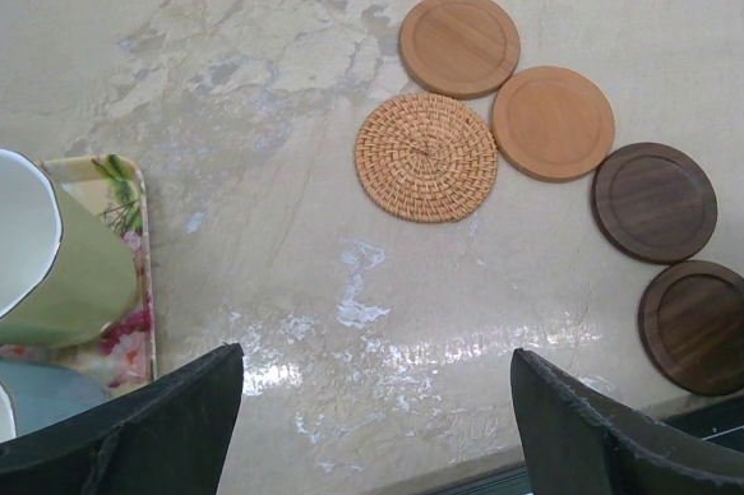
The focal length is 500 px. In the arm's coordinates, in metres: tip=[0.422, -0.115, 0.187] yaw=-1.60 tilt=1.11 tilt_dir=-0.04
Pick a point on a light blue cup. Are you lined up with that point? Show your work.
Light blue cup: pixel (31, 397)
Going straight down, the gripper lands at: (380, 388)
Error right in the picture ≈ -0.147 m
Error up in the picture ≈ -0.009 m
Picture right, in the arm's axes = (cos(yaw), sin(yaw)) = (cos(-1.60), sin(-1.60)) = (-0.029, -1.000)
Picture up, in the arm's axes = (-sin(yaw), cos(yaw)) = (1.000, -0.029)
Move = error right × picture right + error up × picture up = -0.147 × (-0.029, -1.000) + (-0.009) × (1.000, -0.029) = (-0.005, 0.147) m
New position = tip + move = (0.422, -0.115) + (-0.005, 0.147) = (0.417, 0.032) m
Length of the move = √((-0.005)² + 0.147²) = 0.147 m
Lined up (within 0.02 m)? 0.147 ≥ 0.02, so no
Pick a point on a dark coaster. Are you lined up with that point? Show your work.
Dark coaster: pixel (655, 197)
Going straight down, the gripper lands at: (380, 388)
Error right in the picture ≈ 0.191 m
Error up in the picture ≈ 0.131 m
Picture right, in the arm's axes = (cos(yaw), sin(yaw)) = (cos(-1.60), sin(-1.60)) = (-0.029, -1.000)
Picture up, in the arm's axes = (-sin(yaw), cos(yaw)) = (1.000, -0.029)
Move = error right × picture right + error up × picture up = 0.191 × (-0.029, -1.000) + 0.131 × (1.000, -0.029) = (0.125, -0.195) m
New position = tip + move = (0.422, -0.115) + (0.125, -0.195) = (0.547, -0.310) m
Length of the move = √(0.125² + (-0.195)²) = 0.232 m
Lined up (within 0.02 m)? 0.232 ≥ 0.02, so no
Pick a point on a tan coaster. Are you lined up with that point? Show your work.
Tan coaster: pixel (425, 148)
Going straight down, the gripper lands at: (380, 388)
Error right in the picture ≈ 0.029 m
Error up in the picture ≈ 0.163 m
Picture right, in the arm's axes = (cos(yaw), sin(yaw)) = (cos(-1.60), sin(-1.60)) = (-0.029, -1.000)
Picture up, in the arm's axes = (-sin(yaw), cos(yaw)) = (1.000, -0.029)
Move = error right × picture right + error up × picture up = 0.029 × (-0.029, -1.000) + 0.163 × (1.000, -0.029) = (0.162, -0.034) m
New position = tip + move = (0.422, -0.115) + (0.162, -0.034) = (0.584, -0.149) m
Length of the move = √(0.162² + (-0.034)²) = 0.166 m
Lined up (within 0.02 m)? 0.166 ≥ 0.02, so no
